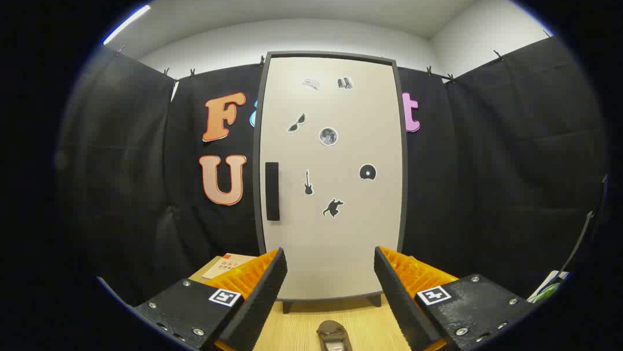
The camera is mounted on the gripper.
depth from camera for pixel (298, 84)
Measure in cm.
41.8cm
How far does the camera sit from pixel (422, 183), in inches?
38.9in
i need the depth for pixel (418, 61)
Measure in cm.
103.8cm
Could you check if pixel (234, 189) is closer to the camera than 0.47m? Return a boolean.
false
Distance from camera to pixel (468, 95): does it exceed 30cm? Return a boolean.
true
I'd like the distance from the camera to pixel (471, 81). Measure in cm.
62.4cm
